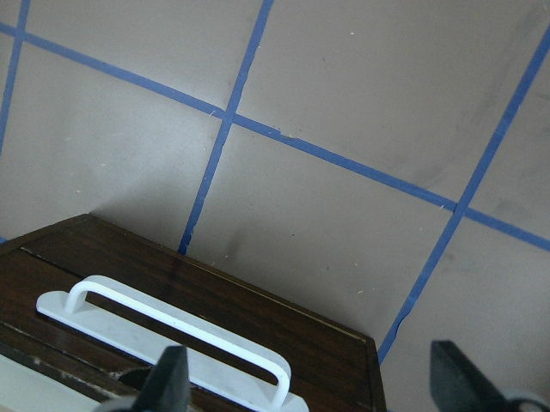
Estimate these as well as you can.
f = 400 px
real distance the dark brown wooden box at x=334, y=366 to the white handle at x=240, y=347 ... 11.8 centimeters
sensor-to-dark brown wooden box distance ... 34.6 centimeters
